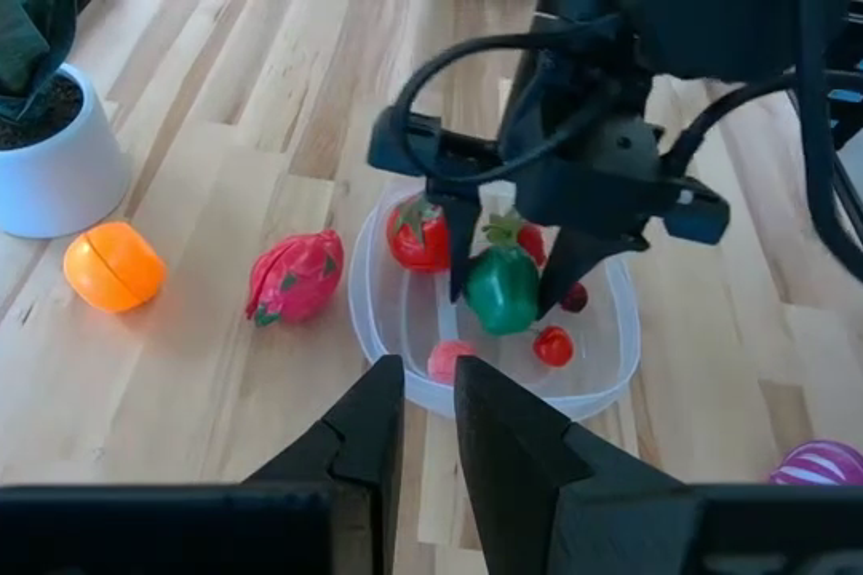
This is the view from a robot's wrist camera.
After rotating the image 180 degrees, is the pink fruit at <298, 275> on the right or left of the green toy pepper at <504, 294>? Answer: right
Suppose I rotate this shot 90° counterclockwise to make it portrait. Will the pink fruit at <298, 275> sit lower or higher in the frame than the green toy pepper at <504, 294>? Answer: lower
